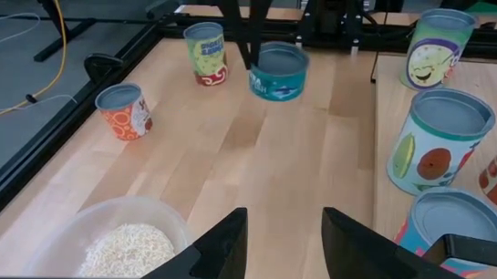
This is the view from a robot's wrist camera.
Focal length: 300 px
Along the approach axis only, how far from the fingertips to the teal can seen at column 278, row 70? 0.242m
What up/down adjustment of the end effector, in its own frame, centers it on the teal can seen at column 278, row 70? 0.044m up
